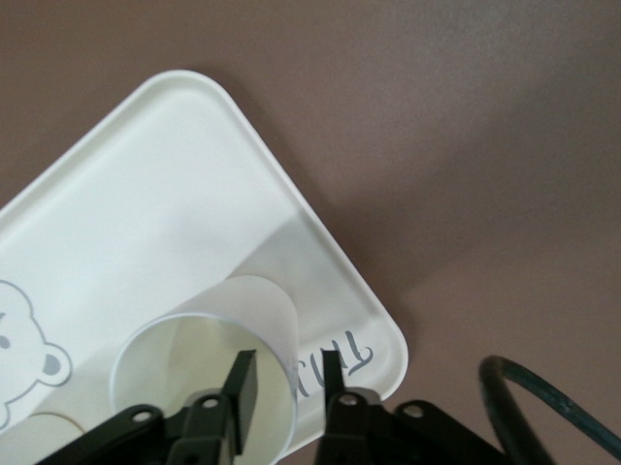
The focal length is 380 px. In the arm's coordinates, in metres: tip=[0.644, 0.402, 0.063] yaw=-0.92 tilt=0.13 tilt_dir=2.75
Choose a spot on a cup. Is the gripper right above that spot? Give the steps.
Cup: at (179, 356)
Spot straight below the gripper: (292, 355)
Offset right in the picture ~ -0.058 m
Offset up in the picture ~ -0.006 m
Picture right, in the arm's axes = (cos(yaw), sin(yaw)) = (cos(-0.92), sin(-0.92)) = (0.606, -0.796)
Picture up, in the arm's axes = (-sin(yaw), cos(yaw)) = (0.796, 0.606)
Move = offset right * picture right + offset up * picture up = -0.058 * (0.606, -0.796) + (-0.006) * (0.796, 0.606) = (-0.040, 0.043) m
Goal = tip + move = (0.644, 0.402) + (-0.040, 0.043) = (0.604, 0.445) m
Length of the move = sqrt((-0.040)**2 + 0.043**2) = 0.059 m
Lined up (within 0.02 m)? 0.059 >= 0.02, so no
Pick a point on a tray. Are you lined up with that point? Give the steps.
Tray: at (171, 201)
Spot straight below the gripper: (292, 355)
Offset right in the picture ~ -0.077 m
Offset up in the picture ~ 0.069 m
Picture right, in the arm's axes = (cos(yaw), sin(yaw)) = (cos(-0.92), sin(-0.92)) = (0.606, -0.796)
Picture up, in the arm's axes = (-sin(yaw), cos(yaw)) = (0.796, 0.606)
Move = offset right * picture right + offset up * picture up = -0.077 * (0.606, -0.796) + 0.069 * (0.796, 0.606) = (0.008, 0.103) m
Goal = tip + move = (0.644, 0.402) + (0.008, 0.103) = (0.652, 0.505) m
Length of the move = sqrt(0.008**2 + 0.103**2) = 0.103 m
Lined up (within 0.02 m)? 0.103 >= 0.02, so no
